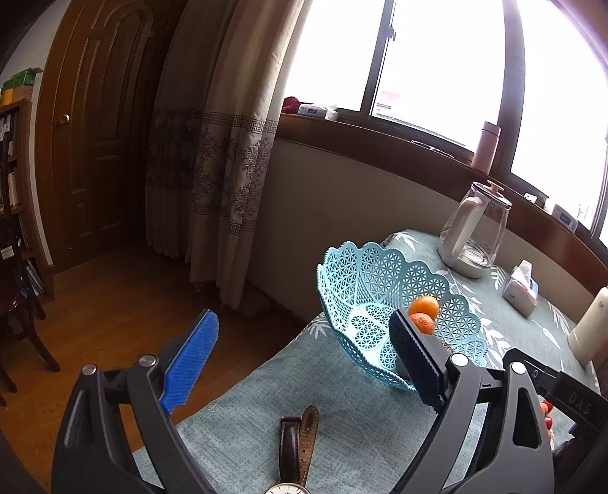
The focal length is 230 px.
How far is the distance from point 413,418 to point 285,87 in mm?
960

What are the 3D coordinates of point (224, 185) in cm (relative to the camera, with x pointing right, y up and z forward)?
(-32.5, 27.0, 92.1)

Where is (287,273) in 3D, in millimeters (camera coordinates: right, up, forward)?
(-64, -107, 1052)

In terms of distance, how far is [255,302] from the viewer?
1192 mm

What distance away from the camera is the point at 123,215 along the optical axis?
123.8cm

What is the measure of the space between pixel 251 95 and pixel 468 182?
31.14 inches

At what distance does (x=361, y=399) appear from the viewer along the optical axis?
0.559 ft

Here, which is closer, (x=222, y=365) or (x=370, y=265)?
(x=370, y=265)

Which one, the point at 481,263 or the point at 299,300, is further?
the point at 299,300

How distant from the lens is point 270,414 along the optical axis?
15.2 centimetres

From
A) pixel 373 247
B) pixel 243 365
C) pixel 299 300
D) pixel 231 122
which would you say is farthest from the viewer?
pixel 299 300

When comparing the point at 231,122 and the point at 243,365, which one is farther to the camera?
the point at 243,365

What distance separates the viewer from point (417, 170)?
0.624m

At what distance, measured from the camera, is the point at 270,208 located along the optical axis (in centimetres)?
99.3

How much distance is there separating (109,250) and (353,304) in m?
1.707

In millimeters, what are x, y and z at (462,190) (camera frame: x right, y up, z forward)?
(478, 173, 559)

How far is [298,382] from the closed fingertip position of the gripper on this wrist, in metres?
0.096

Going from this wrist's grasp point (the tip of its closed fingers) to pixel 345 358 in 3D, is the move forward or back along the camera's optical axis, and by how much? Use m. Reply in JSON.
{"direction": "forward", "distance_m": 0.079}

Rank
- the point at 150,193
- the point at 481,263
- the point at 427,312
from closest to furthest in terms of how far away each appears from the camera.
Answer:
the point at 427,312
the point at 481,263
the point at 150,193

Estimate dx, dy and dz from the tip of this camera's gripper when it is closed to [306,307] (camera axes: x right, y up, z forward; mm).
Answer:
(24, -230, 914)

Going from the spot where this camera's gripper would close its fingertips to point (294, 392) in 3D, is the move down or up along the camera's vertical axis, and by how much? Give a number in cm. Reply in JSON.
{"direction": "down", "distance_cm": 8.6}

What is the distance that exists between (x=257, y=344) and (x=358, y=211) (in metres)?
0.733

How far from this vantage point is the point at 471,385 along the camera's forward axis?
0.166 feet

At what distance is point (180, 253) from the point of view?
132.7 centimetres

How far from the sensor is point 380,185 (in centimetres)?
70.6

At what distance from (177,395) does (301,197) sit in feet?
2.844

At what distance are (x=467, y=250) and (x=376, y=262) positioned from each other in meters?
0.282
